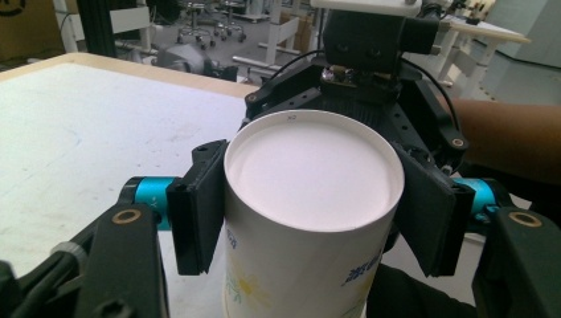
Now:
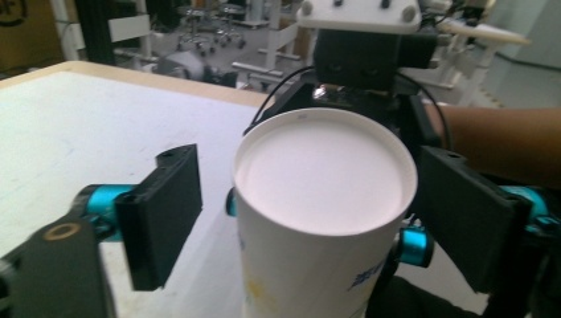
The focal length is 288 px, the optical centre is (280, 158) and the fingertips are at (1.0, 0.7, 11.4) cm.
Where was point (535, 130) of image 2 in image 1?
[532, 128]
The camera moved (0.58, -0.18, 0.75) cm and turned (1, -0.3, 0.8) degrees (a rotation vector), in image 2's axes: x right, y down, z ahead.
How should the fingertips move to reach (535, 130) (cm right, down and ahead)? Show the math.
In image 1: (532, 128)
Lens distortion: small
With the camera's turn undone = (532, 128) rotated by (-1, 0.3, -0.8) degrees = (534, 129)
Parallax in x = 534 - 535 = -1 px, too small to triangulate
Depth by eye ≈ 26.0 cm
Right of the camera ≈ 23.2 cm
Down from the camera ≈ -2.6 cm
From the fingertips = (right, down, depth) - fingertips = (23.2, -2.6, 26.0) - (1.0, 0.7, 11.4) = (22.2, -3.3, 14.6) cm
Is that point where the fingertips would close? no
